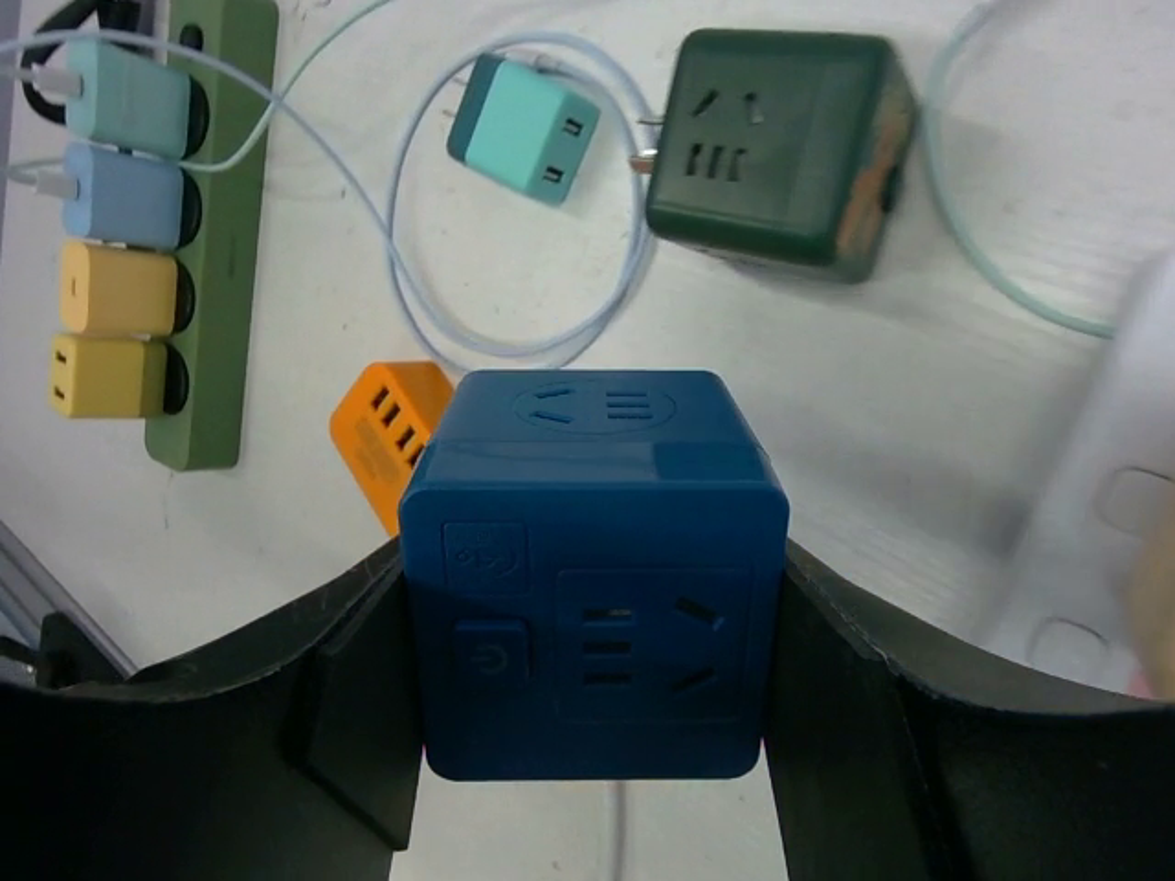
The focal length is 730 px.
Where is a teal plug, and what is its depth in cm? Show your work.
Pixel: (524, 129)
Edges: (462, 101), (582, 155)
Span in the image = √((582 - 462)² + (155 - 101)²) = 132 px
Real span ≈ 4.9 cm
Distance = focal length · real span / span in the image = 730 · 4.9 / 132 = 27.1 cm
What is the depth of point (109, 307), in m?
0.344
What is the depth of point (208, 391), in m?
0.382
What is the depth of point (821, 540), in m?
0.243
